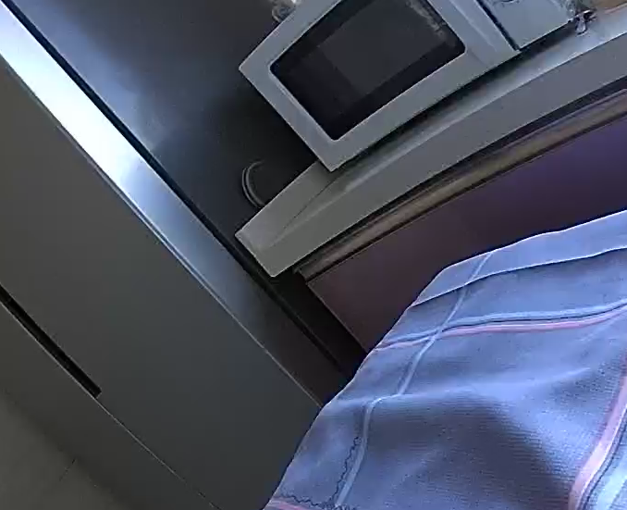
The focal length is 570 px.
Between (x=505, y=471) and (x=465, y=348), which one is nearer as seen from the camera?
(x=505, y=471)

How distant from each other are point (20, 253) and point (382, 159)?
0.650 meters

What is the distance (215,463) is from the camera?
41.16 inches

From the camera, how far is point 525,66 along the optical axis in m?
0.646

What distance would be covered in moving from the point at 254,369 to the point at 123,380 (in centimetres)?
33.9

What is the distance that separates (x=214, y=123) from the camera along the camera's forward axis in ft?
3.036

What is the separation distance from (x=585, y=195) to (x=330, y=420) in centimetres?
38.4

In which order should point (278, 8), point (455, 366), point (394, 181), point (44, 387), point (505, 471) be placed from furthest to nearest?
point (44, 387)
point (278, 8)
point (394, 181)
point (455, 366)
point (505, 471)

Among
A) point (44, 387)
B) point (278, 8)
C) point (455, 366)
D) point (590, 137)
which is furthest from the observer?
point (44, 387)

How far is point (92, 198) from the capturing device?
778 mm

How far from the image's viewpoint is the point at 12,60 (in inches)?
28.39

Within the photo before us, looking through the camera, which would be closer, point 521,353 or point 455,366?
point 521,353

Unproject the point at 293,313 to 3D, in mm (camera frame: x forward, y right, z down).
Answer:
(851, -29, 87)

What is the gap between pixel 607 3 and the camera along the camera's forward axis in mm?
718

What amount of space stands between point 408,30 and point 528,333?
1.937 ft

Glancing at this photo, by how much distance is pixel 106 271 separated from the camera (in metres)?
0.856

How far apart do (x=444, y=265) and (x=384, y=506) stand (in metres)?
0.467

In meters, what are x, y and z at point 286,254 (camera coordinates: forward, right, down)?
(0.807, -0.038, -0.002)

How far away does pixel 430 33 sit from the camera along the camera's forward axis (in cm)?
75.4

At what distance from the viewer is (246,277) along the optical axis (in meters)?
0.828

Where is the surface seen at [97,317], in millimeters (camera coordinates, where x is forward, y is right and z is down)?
(940, -376, 87)

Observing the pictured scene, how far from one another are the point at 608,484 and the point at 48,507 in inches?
59.51

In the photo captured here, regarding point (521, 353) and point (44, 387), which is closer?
point (521, 353)
